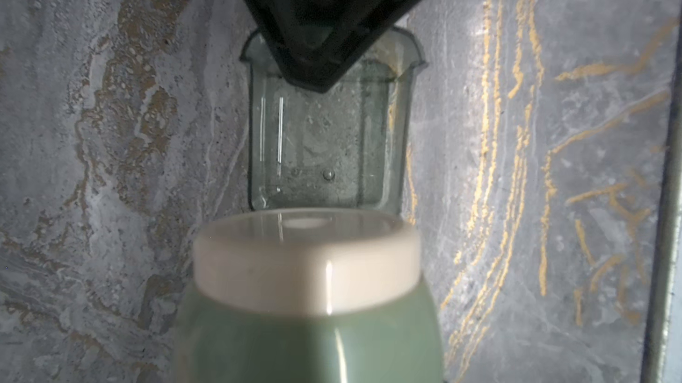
> From the end effector's own viewpoint, up or down to point at the tray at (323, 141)?
up
> What's the remaining forward stroke to the tray? Give it in cm.
5.8
> I need to line up with the tray. How far sideways? Give it in cm.
right: 0.4
